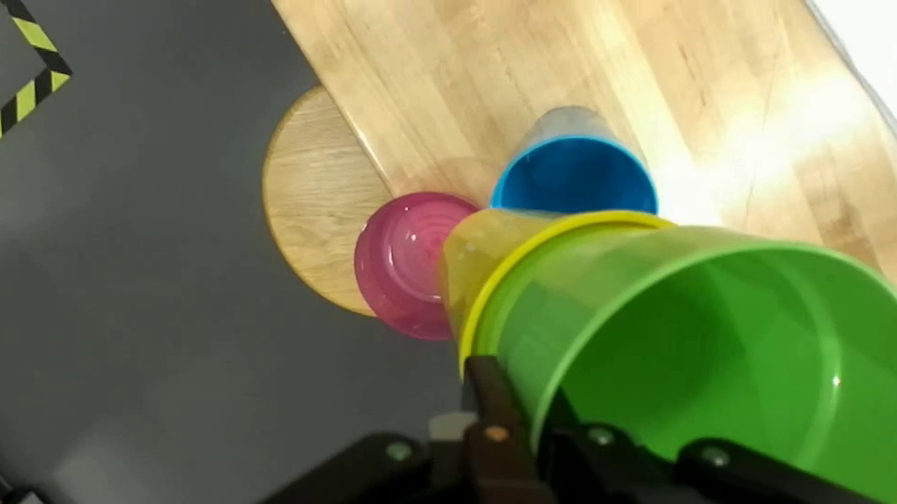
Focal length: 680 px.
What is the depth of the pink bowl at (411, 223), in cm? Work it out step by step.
Real span ≈ 10.9 cm
Edges: (395, 328), (423, 192)
Span in pixels = √((423 - 395)² + (328 - 192)²) = 139 px
Distance from the camera = focal length · real span / span in pixels = 680 · 10.9 / 139 = 53.3 cm
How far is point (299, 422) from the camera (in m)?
1.986
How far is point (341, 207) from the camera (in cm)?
90.0
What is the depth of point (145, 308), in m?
1.928
